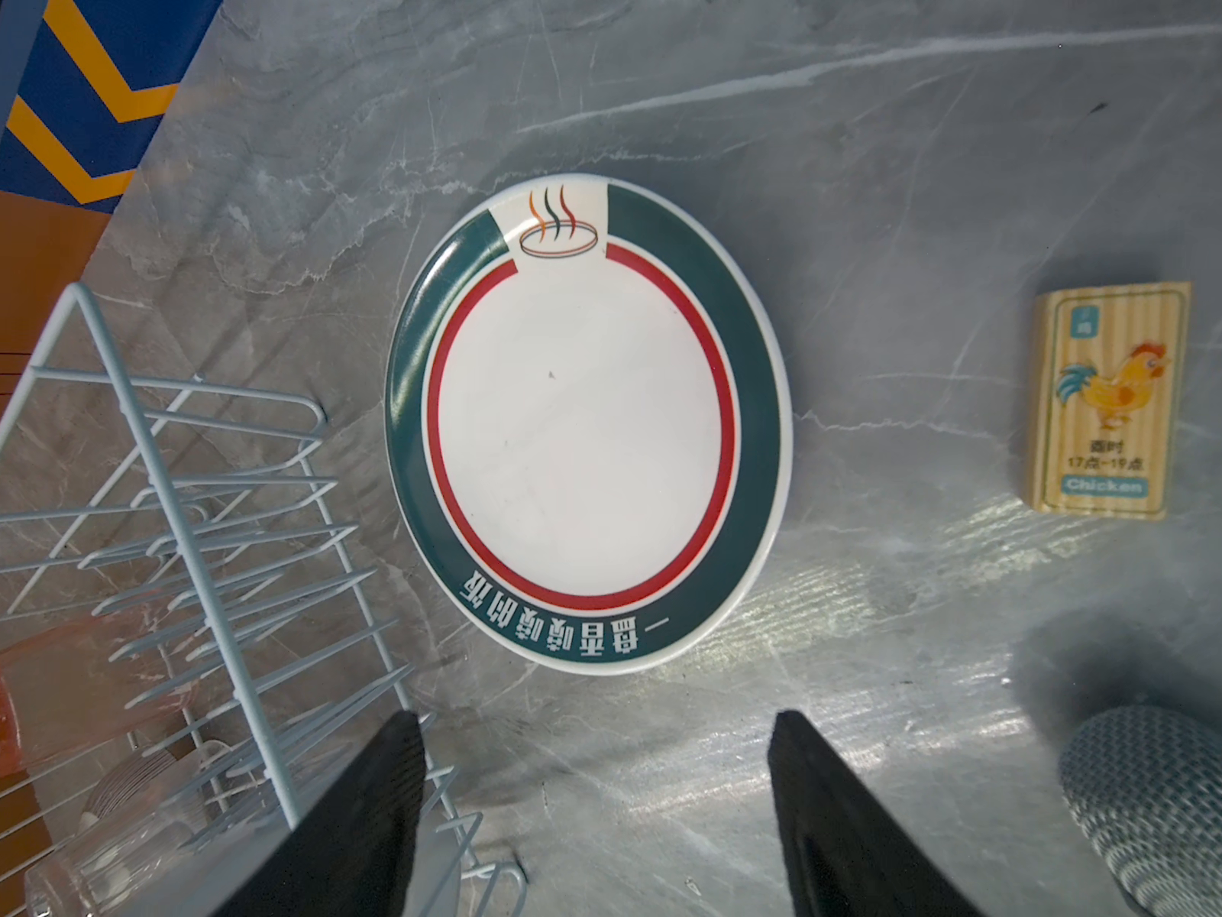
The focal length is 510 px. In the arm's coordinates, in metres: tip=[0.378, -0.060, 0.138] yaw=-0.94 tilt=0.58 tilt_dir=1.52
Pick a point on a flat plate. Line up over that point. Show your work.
Flat plate: pixel (586, 422)
Going straight down, the gripper lands at: (725, 564)
Gap right in the image ≈ -0.065 m
Gap up in the image ≈ 0.044 m
Image right, in the arm's axes = (cos(yaw), sin(yaw)) = (cos(-0.94), sin(-0.94)) = (0.590, -0.808)
Image up, in the arm's axes = (-sin(yaw), cos(yaw)) = (0.808, 0.590)
Move = gap right * image right + gap up * image up = -0.065 * (0.590, -0.808) + 0.044 * (0.808, 0.590) = (-0.003, 0.078) m
Goal = tip + move = (0.378, -0.060) + (-0.003, 0.078) = (0.375, 0.018) m
Length of the move = sqrt((-0.003)^2 + 0.078^2) = 0.078 m
Lined up before moving (within 0.02 m)? 0.078 >= 0.02, so no
